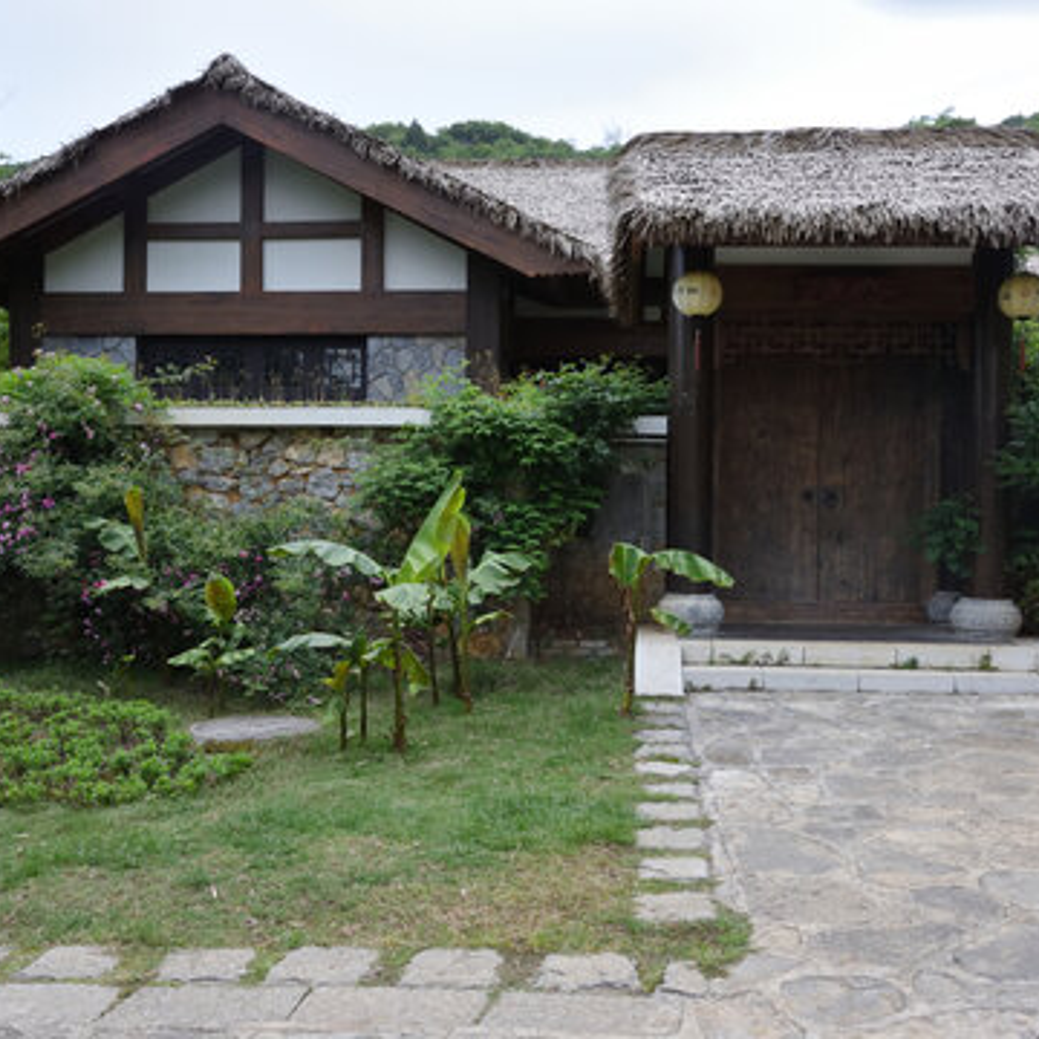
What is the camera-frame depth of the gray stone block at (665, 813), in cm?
456.4
